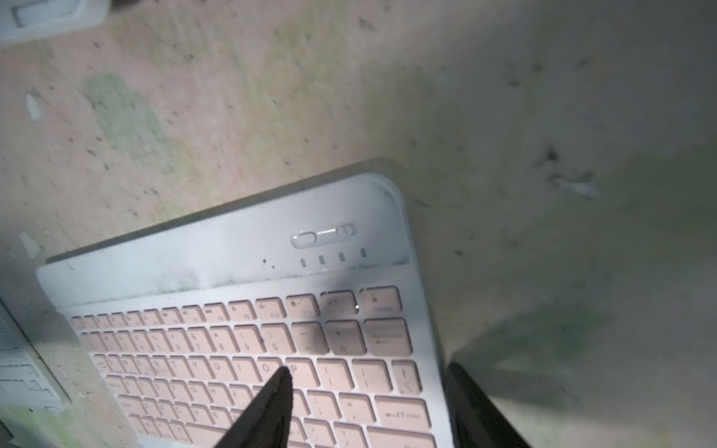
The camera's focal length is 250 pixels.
Input: Work out how far pixel x=416, y=401 is from the camera's viewpoint.
Output: About 99 mm
Input: distance from camera to pixel x=201, y=24?
Output: About 83 mm
Input: Where along the depth axis is pixel x=322, y=425, counting from the camera?
Output: About 123 mm
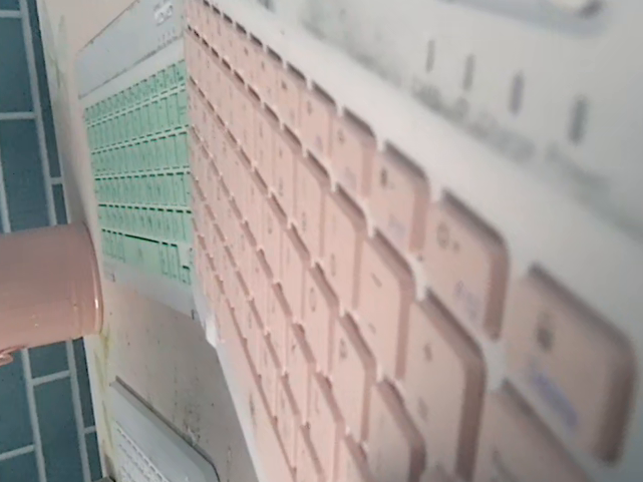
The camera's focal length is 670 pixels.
Input: Work out how far pixel x=39, y=55 is from the camera's viewpoint.
Output: About 703 mm
Input: distance from camera to pixel x=102, y=242?
Output: About 520 mm
Input: Where along the depth axis is pixel x=298, y=471, counting from the camera?
Output: About 138 mm
